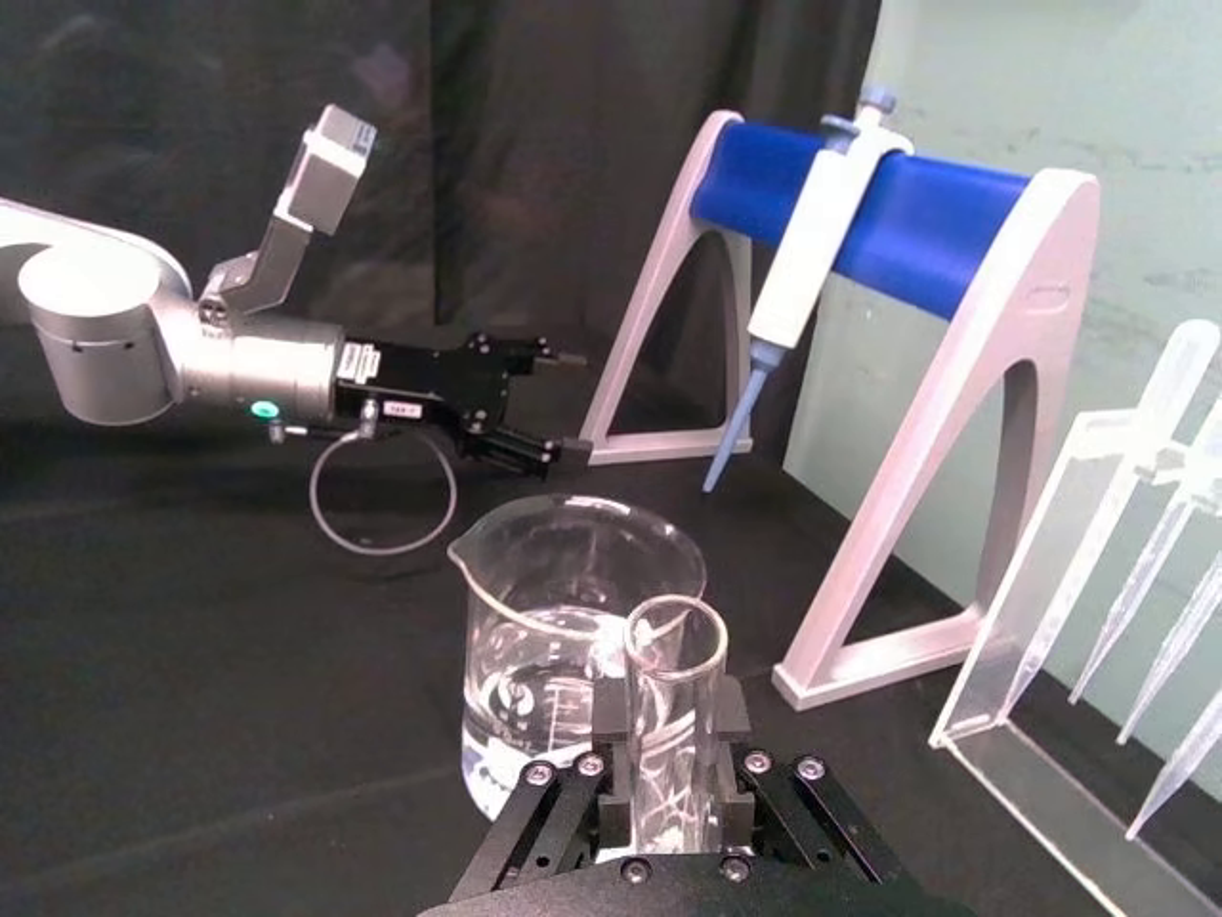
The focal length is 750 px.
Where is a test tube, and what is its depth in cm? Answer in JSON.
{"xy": [673, 749], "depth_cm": 13.7}
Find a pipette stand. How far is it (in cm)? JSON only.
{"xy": [1114, 457], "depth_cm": 30.1}
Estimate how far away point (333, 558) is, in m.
0.46
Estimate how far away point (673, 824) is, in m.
0.14
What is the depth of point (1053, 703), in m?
0.43
